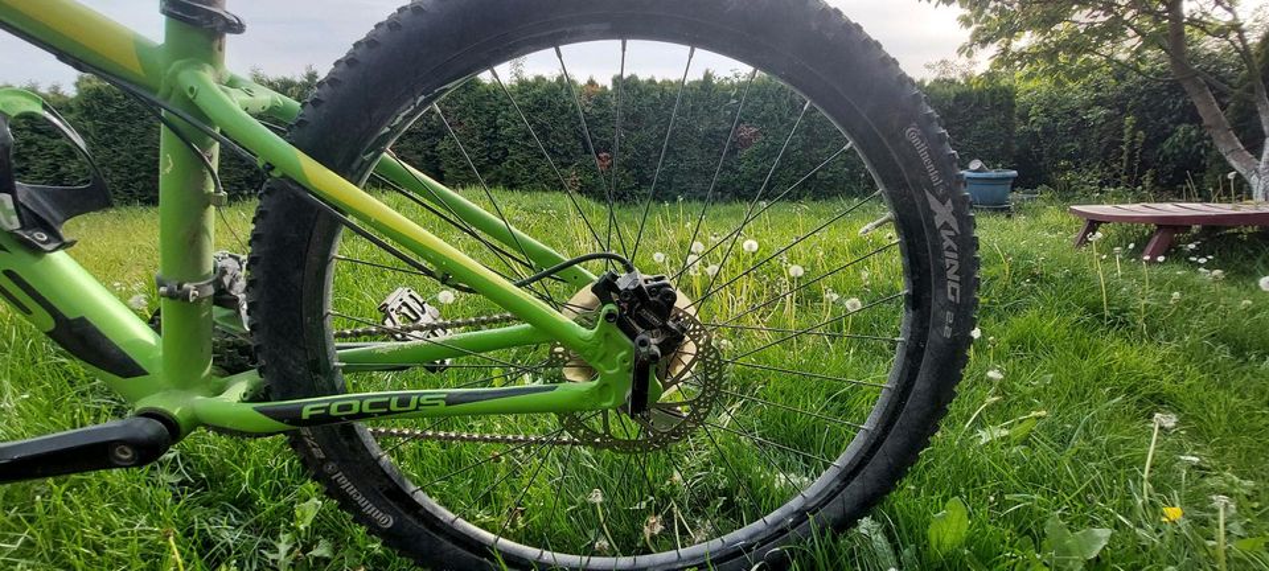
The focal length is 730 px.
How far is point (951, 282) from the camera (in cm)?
62.7
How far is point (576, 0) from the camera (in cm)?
57.1
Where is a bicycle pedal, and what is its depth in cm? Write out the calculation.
Location: (413, 320)
Edge pixels: (390, 294), (448, 365)
Apparent span = √((448 − 390)² + (365 − 294)²) = 92 px
Actual span ≈ 9.9 cm
Depth = focal length × actual span ÷ apparent span = 730 × 9.9 ÷ 92 = 78.6 cm
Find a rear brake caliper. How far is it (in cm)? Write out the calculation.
Location: (643, 324)
Edge pixels: (635, 271), (647, 410)
Apparent span = √((647 − 635)² + (410 − 271)²) = 140 px
Actual span ≈ 12.1 cm
Depth = focal length × actual span ÷ apparent span = 730 × 12.1 ÷ 140 = 63.1 cm
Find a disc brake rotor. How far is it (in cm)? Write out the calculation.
Location: (661, 415)
Edge pixels: (567, 430), (722, 366)
Apparent span = √((722 − 567)² + (430 − 366)²) = 168 px
Actual span ≈ 16.0 cm
Depth = focal length × actual span ÷ apparent span = 730 × 16.0 ÷ 168 = 69.5 cm
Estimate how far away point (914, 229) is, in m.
0.63
